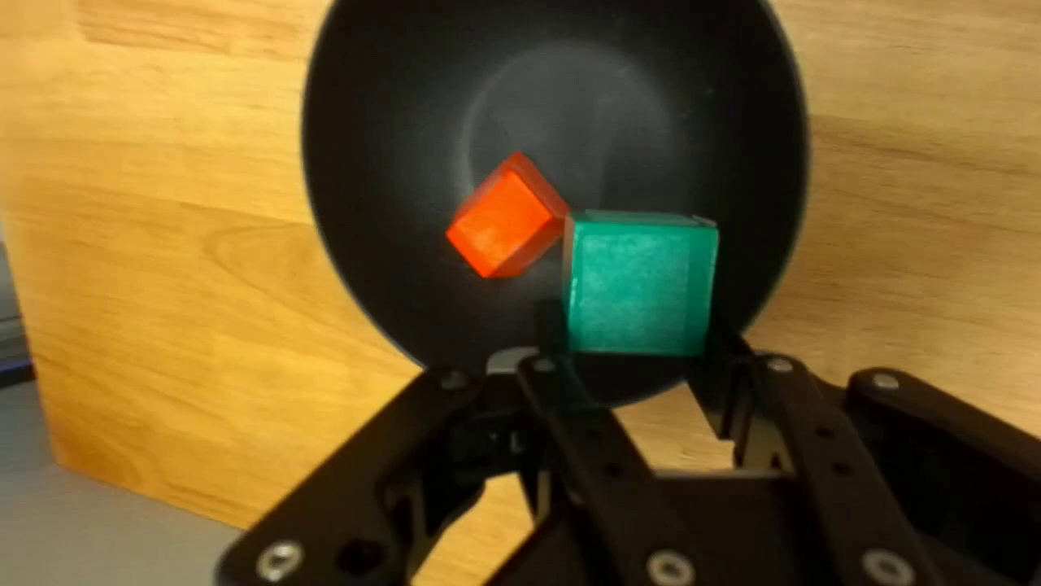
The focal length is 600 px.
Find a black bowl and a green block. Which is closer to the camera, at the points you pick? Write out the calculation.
Black bowl: at (638, 90), depth ~ 23.9 cm
Green block: at (638, 255), depth ~ 14.7 cm
Comparison: 14.7 < 23.9
Closer: green block
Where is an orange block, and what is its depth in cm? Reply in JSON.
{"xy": [507, 225], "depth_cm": 23.9}
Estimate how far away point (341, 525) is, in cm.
8.2
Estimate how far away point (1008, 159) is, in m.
0.21
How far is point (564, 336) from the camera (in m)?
0.14
